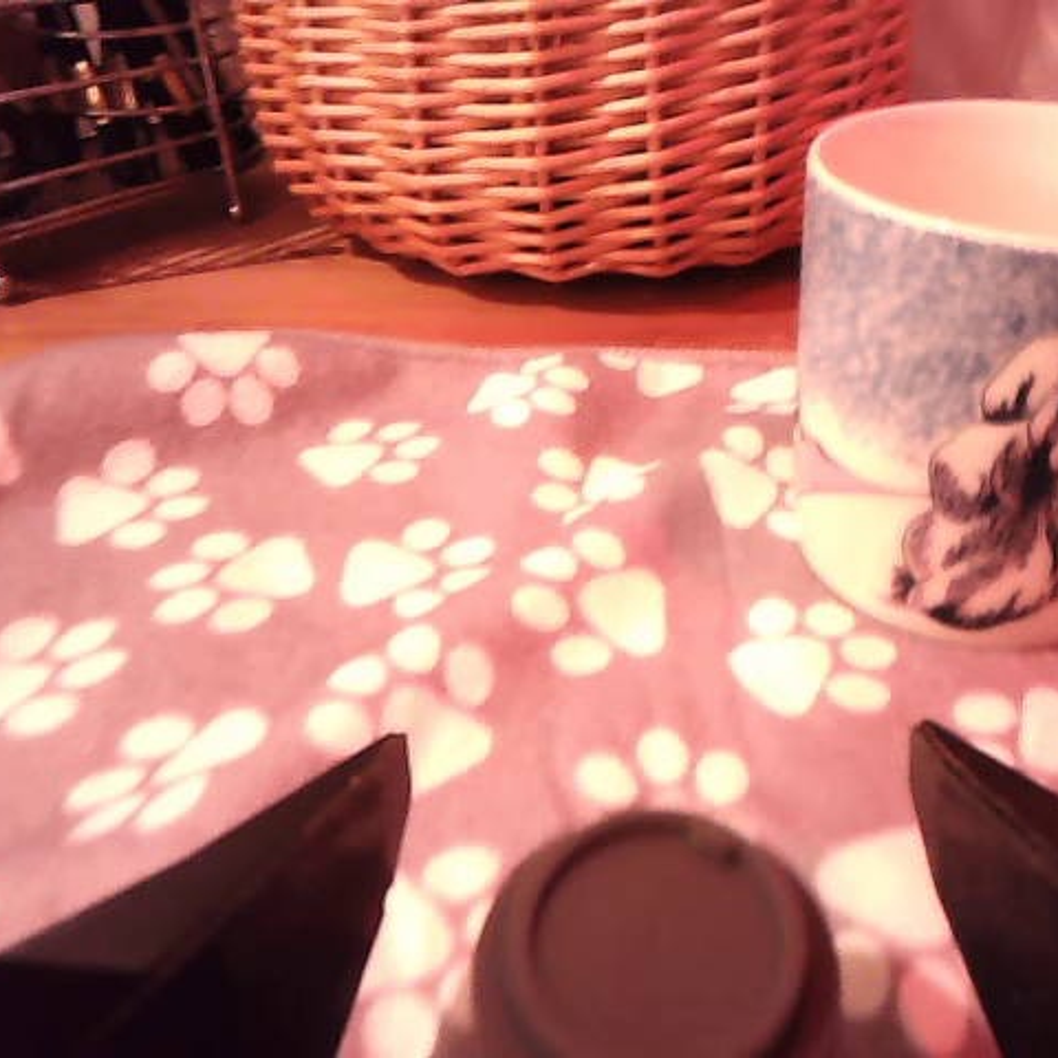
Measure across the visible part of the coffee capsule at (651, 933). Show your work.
Actual size ≈ 3.4 cm
Edge pixels: (483, 933), (829, 933)
Apparent size = 829 - 483 = 346 px
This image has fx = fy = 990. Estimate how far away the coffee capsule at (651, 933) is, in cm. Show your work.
Depth = focal length × actual size / apparent size = 990 × 3.4 / 346 = 9.7 cm
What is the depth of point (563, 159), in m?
0.278
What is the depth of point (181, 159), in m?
0.357
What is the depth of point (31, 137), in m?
0.319
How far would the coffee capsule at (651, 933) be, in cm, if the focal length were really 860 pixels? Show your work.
Depth = focal length × actual size / apparent size = 860 × 3.4 / 346 = 8.5 cm
